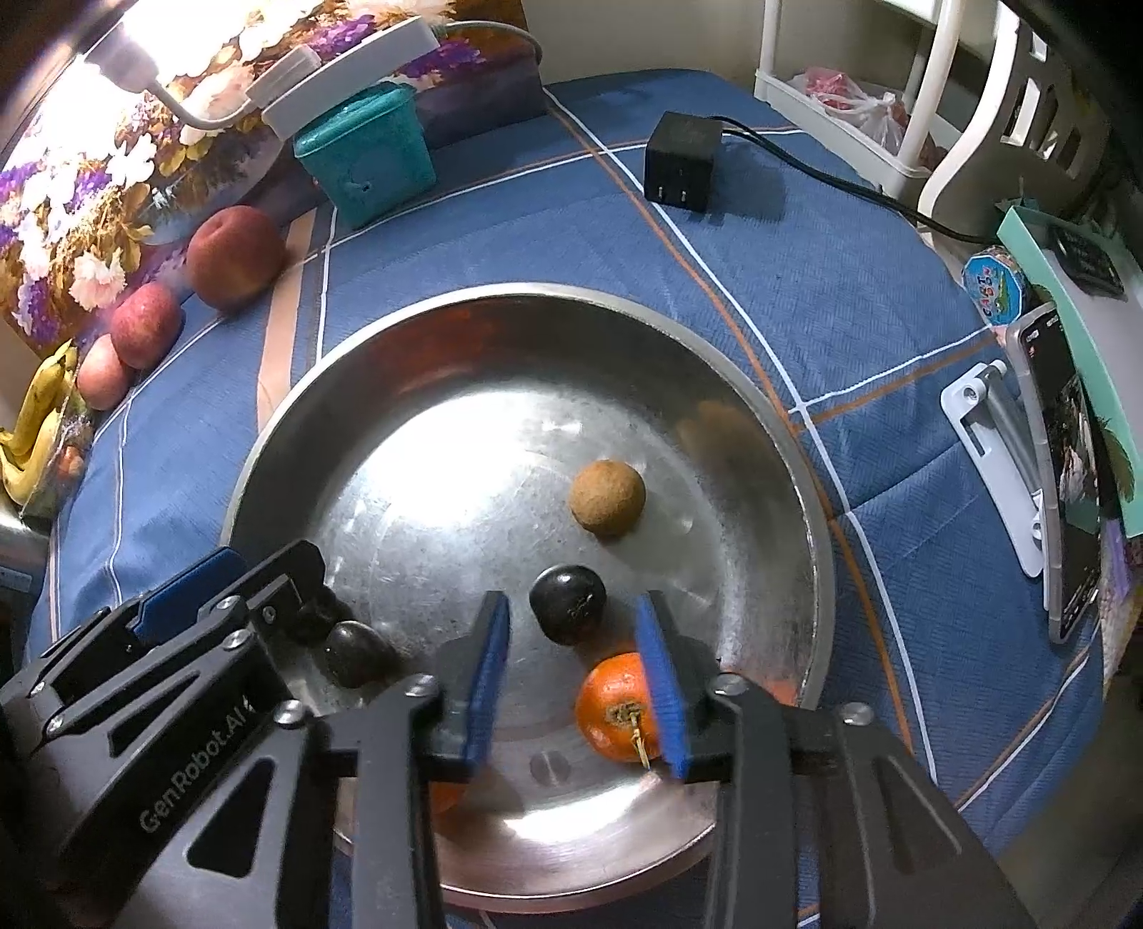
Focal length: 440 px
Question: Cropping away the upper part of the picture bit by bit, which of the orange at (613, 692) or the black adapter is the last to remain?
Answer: the orange

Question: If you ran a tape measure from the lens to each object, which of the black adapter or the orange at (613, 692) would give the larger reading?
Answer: the black adapter

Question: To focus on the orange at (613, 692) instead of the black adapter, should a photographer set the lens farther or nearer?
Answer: nearer

